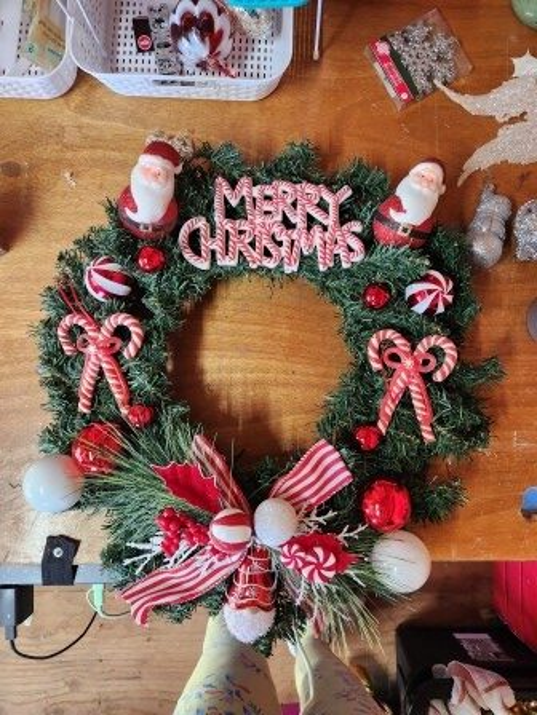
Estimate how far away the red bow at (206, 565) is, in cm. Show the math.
Edge pixels: (125, 602), (330, 444)
Real size ~ 31.5 cm
Size in the image = sqrt((330 - 125)**2 + (602 - 444)**2) = 259 px
Focal length ~ 480 px
Depth = focal length * real size / size in the image = 480 * 31.5 / 259 = 58.4 cm
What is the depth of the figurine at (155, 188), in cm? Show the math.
Edge pixels: (163, 136), (141, 238)
Real size ~ 13.4 cm
Size in the image = sqrt((163 - 141)**2 + (238 - 136)**2) = 104 px
Depth = focal length * real size / size in the image = 480 * 13.4 / 104 = 61.8 cm
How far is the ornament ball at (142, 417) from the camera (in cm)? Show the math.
Edge pixels: (127, 415), (153, 415)
Real size ~ 3.3 cm
Size in the image = 153 - 127 = 26 px
Depth = focal length * real size / size in the image = 480 * 3.3 / 26 = 60.9 cm
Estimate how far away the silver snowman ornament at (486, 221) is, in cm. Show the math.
Edge pixels: (494, 186), (476, 263)
Real size ~ 11.2 cm
Size in the image = sqrt((494 - 476)**2 + (263 - 186)**2) = 79 px
Depth = focal length * real size / size in the image = 480 * 11.2 / 79 = 68.1 cm
